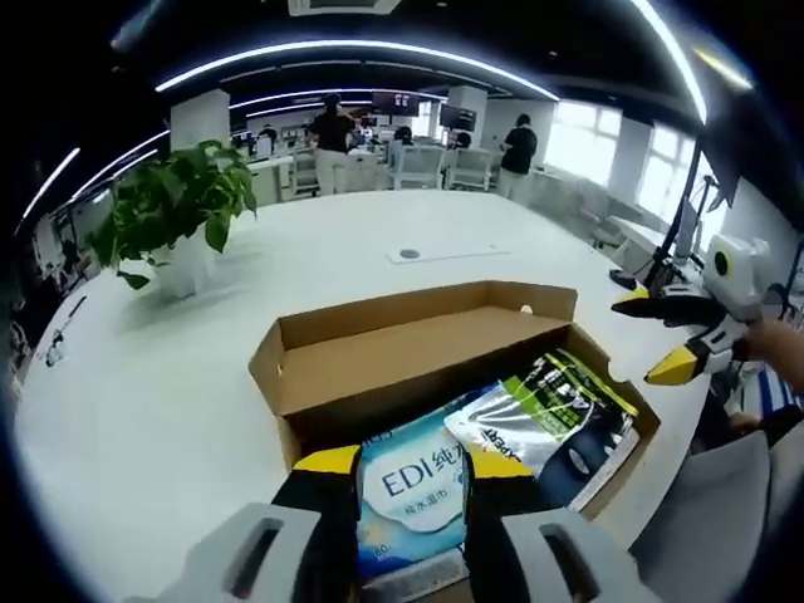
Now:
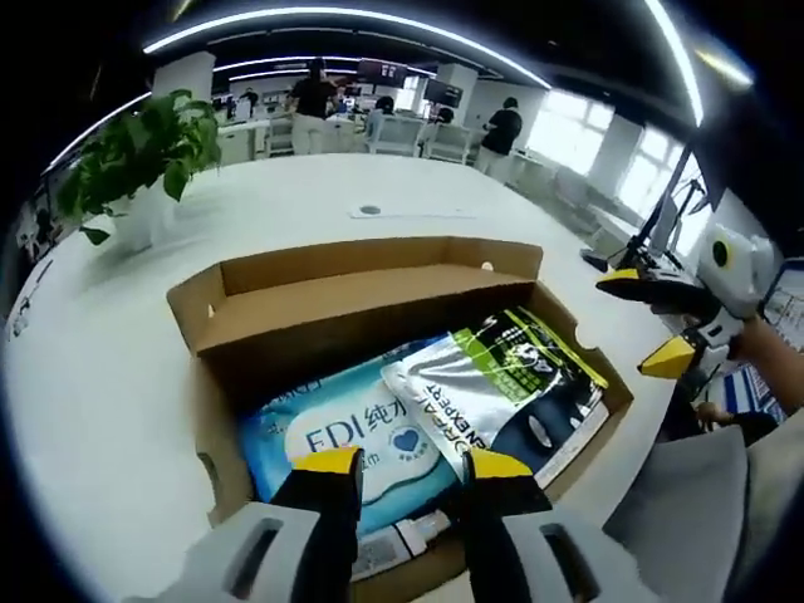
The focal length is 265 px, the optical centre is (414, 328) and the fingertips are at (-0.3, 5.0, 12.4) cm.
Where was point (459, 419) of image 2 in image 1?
[512, 456]
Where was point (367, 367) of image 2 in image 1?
[432, 417]
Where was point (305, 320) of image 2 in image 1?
[379, 384]
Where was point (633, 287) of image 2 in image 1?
[647, 305]
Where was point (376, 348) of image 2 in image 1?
[437, 399]
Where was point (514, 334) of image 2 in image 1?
[555, 376]
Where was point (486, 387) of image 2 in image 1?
[534, 427]
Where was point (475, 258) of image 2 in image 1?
[514, 301]
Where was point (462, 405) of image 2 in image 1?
[515, 444]
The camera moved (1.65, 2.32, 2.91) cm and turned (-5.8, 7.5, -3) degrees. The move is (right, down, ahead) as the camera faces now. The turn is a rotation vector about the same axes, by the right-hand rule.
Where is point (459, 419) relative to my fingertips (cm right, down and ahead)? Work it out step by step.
Match in image 1: (512, 456)
Lens distortion: too large to triangulate
Depth by eye ≈ 15.8 cm
Right of the camera ≈ 2.8 cm
Down from the camera ≈ 5.7 cm
Offset = (right, down, depth) − fingertips = (2.8, 5.7, 15.8) − (-0.3, 5.0, 12.4) = (3.1, 0.7, 3.4) cm
Between the fingers? no
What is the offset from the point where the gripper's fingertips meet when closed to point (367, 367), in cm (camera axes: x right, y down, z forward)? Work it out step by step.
Match in image 1: (432, 417)
Lens distortion: too large to triangulate
Depth by eye ≈ 18.3 cm
Right of the camera = (x − centre x) × depth / focal length = (367 − 414) × 18.3 / 265 = -3.2 cm
Down from the camera = (y − centre y) × depth / focal length = (367 − 328) × 18.3 / 265 = 2.7 cm
Offset = (right, down, depth) − fingertips = (-3.2, 2.7, 18.3) − (-0.3, 5.0, 12.4) = (-2.9, -2.3, 5.9) cm
Between the fingers? no
